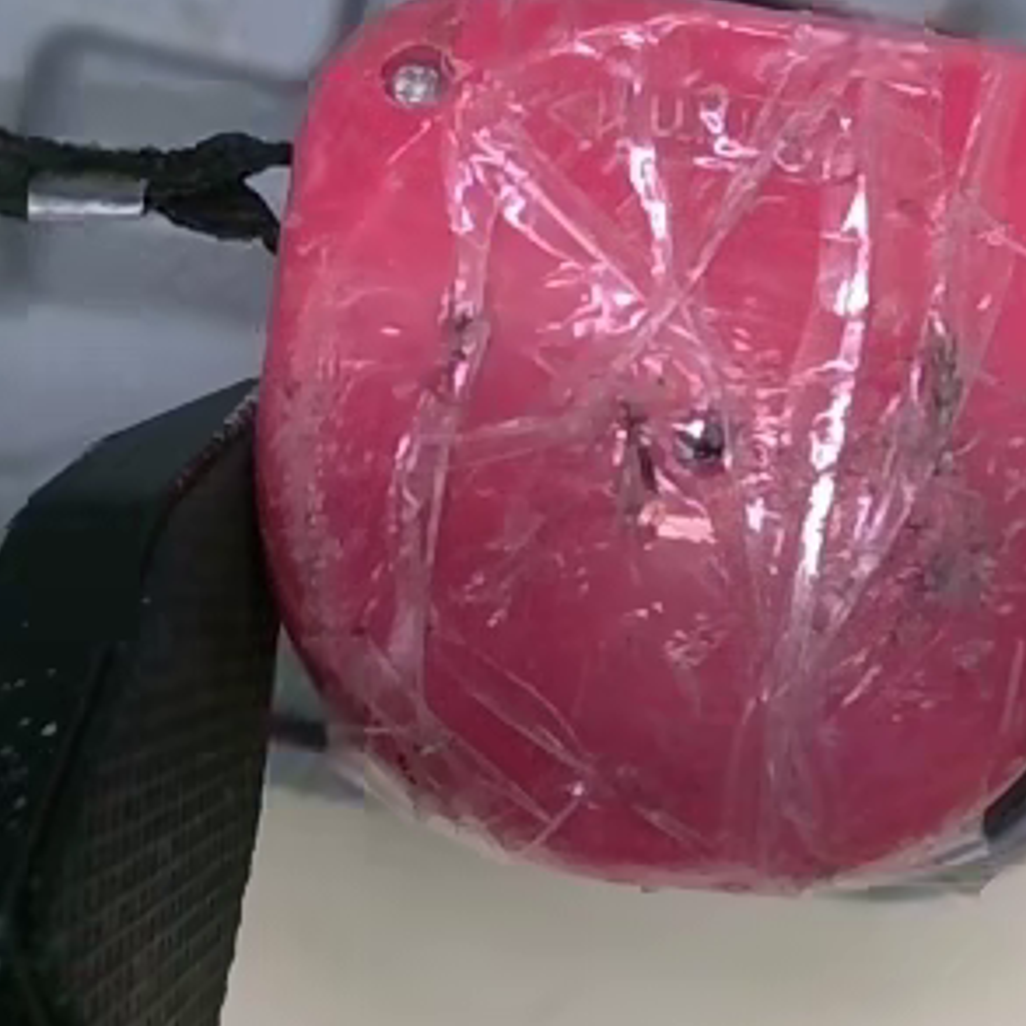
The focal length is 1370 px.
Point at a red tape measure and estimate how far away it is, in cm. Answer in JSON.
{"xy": [695, 400], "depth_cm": 8.3}
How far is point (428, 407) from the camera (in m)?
0.08
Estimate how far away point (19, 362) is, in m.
0.11
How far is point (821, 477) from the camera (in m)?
0.08
